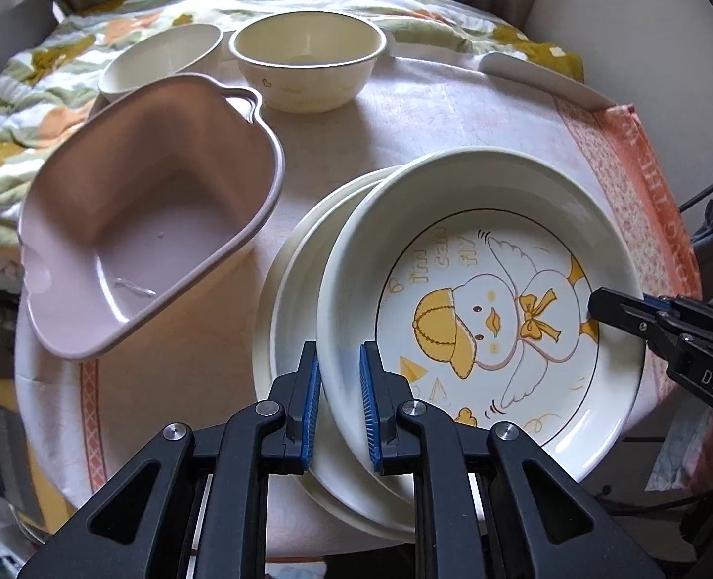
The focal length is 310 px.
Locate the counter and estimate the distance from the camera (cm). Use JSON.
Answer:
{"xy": [438, 119], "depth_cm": 20.7}

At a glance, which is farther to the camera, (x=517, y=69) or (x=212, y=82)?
(x=517, y=69)

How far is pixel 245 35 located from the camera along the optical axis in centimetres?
15.7

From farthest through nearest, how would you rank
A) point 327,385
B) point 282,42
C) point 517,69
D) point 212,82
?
point 517,69 > point 282,42 > point 212,82 > point 327,385

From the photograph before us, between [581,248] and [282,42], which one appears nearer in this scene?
[581,248]

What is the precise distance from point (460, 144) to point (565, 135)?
0.167 m

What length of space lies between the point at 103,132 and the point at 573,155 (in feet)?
1.305

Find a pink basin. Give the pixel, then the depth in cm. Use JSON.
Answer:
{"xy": [142, 227], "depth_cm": 15.5}

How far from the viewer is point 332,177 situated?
0.178 metres

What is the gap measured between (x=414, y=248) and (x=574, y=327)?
0.094 m

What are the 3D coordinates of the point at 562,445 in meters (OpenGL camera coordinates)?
(0.098, -0.075, -0.106)

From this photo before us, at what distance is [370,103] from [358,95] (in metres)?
0.014

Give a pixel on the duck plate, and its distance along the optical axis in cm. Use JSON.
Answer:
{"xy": [478, 317], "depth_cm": 12.7}

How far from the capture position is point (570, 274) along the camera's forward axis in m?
0.134

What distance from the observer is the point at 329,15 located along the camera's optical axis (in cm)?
17.3

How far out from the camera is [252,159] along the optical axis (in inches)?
4.91

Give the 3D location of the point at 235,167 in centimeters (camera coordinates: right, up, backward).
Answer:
(-6.4, 6.5, -14.4)

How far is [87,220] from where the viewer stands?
0.140 meters

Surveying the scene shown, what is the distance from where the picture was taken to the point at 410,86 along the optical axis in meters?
0.217

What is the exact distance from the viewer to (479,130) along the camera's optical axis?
21.1 cm
